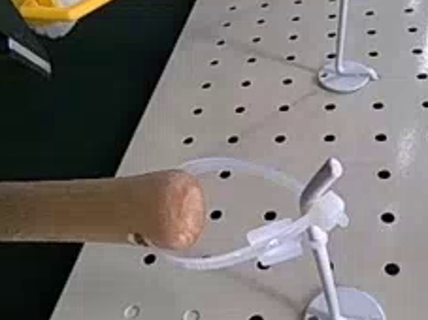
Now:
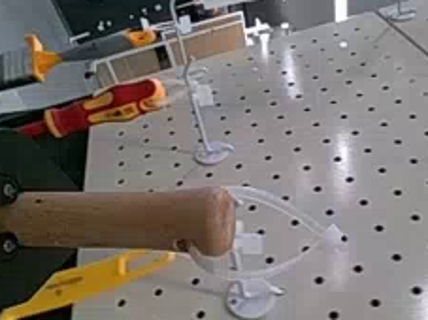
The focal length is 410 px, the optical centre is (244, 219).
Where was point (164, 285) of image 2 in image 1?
[259, 56]
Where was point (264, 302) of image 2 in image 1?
[357, 81]
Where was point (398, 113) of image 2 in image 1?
out of view
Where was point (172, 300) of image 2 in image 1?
[263, 68]
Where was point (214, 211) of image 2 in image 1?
moved
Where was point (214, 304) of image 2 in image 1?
[303, 76]
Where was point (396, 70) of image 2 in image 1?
out of view
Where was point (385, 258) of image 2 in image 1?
out of view
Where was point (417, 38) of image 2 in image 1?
out of view
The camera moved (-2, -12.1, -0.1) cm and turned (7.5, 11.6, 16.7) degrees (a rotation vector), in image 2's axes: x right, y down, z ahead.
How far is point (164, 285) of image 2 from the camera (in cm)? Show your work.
In image 1: (259, 56)
Lens distortion: small
With the camera's turn undone = (259, 56) rotated by (-7.5, -11.6, -16.7) degrees = (138, 126)
Shift in y = 126 - 285 = -159 px
Pixels from centre = 126 - 219 = -93 px
Depth = (focal length * move down - pixels from centre * move ahead) / shift = (410 * (-12.1) - (-93) * (-0.1)) / (-159) = (-4961 - 9.3) / (-159) = -4970.3 / (-159) = 31.3 cm
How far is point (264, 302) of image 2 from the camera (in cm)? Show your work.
In image 1: (357, 81)
Lens distortion: small
With the camera's turn undone = (357, 81) rotated by (-7.5, -11.6, -16.7) degrees = (236, 128)
Shift in y = 128 - 302 = -174 px
Pixels from centre = 128 - 219 = -91 px
Depth = (focal length * move down - pixels from centre * move ahead) / shift = (410 * (-12.1) - (-91) * (-0.1)) / (-174) = (-4961 - 9.1) / (-174) = -4970.1 / (-174) = 28.6 cm
